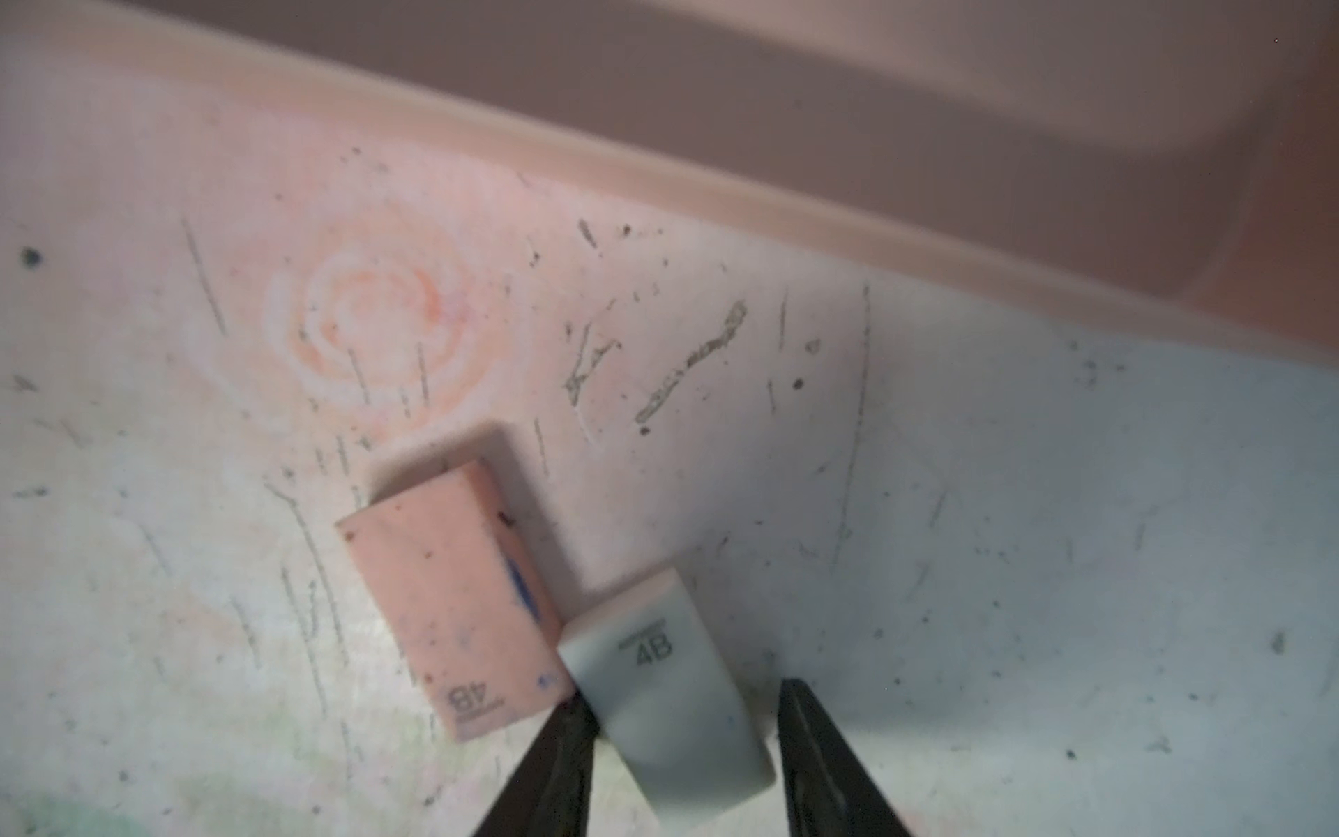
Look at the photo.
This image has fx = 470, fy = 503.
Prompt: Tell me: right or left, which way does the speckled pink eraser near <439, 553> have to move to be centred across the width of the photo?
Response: Right.

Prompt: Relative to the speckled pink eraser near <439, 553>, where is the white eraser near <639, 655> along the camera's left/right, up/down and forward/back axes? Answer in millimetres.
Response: 34 mm right, 19 mm down, 5 mm forward.

